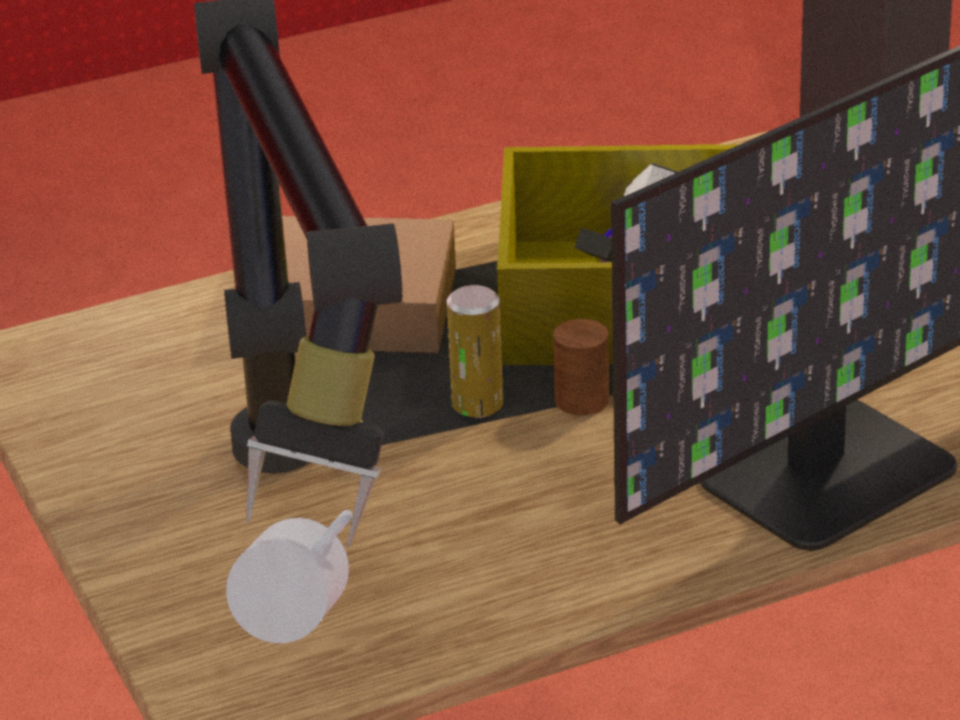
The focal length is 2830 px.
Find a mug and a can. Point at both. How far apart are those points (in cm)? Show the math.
Mug: pixel (289, 579), depth ≈ 245.4 cm
Can: pixel (475, 351), depth ≈ 287.2 cm
Difference in the image plane ≈ 25.6 cm
Depth difference = 287.2 - 245.4 = 41.8 cm
Distance = √(difference in the image plane² + depth difference²) = √(25.6² + 41.8²) = 49.0 cm
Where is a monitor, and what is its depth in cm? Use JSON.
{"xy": [791, 312], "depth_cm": 266.1}
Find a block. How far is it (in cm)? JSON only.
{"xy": [594, 244], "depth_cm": 301.2}
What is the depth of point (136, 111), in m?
5.362
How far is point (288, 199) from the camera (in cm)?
251.9
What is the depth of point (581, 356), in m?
2.880
